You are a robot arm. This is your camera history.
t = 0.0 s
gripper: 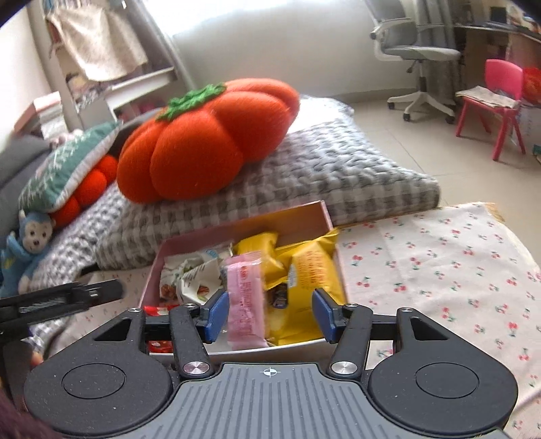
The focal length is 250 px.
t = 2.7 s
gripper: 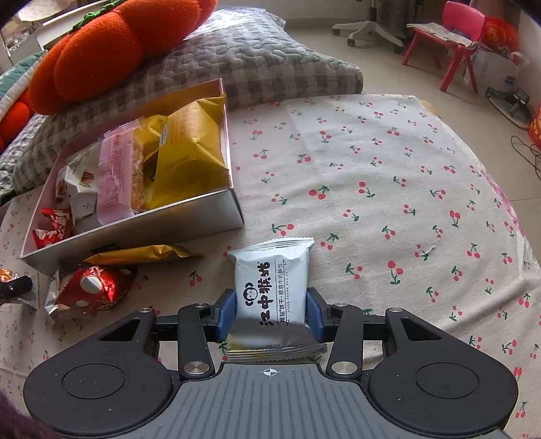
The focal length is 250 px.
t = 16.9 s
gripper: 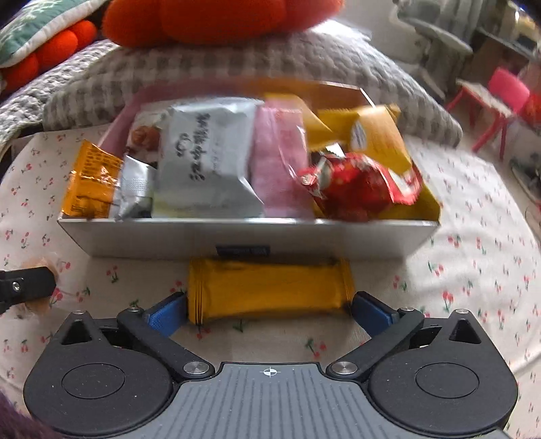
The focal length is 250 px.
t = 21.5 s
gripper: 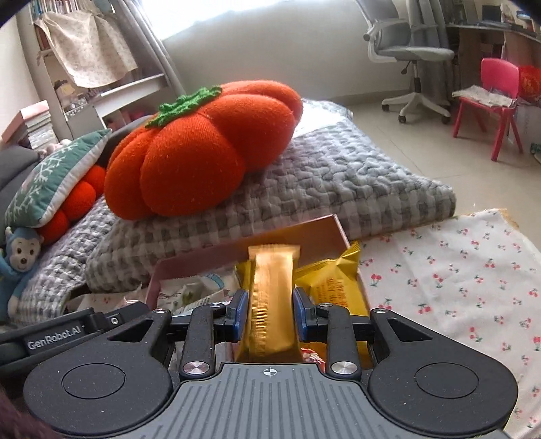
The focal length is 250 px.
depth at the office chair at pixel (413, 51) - 98 cm
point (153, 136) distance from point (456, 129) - 145 cm
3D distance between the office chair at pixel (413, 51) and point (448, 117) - 47 cm
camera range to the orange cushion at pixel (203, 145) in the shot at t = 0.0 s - 31 cm
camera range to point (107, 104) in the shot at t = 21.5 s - 101 cm
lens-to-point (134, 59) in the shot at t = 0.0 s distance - 133 cm
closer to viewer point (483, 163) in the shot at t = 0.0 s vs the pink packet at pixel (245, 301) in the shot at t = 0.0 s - the pink packet at pixel (245, 301) in the shot at t = 0.0 s
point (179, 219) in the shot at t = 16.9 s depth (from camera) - 12 cm
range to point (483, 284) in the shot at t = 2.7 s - 15 cm
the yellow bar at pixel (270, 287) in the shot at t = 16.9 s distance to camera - 14 cm
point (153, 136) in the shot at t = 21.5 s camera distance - 32 cm
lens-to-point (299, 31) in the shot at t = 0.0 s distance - 145 cm
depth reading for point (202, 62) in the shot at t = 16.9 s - 24 cm
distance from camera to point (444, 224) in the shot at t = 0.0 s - 29 cm
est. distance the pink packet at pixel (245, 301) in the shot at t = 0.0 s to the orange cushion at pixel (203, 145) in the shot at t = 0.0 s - 21 cm
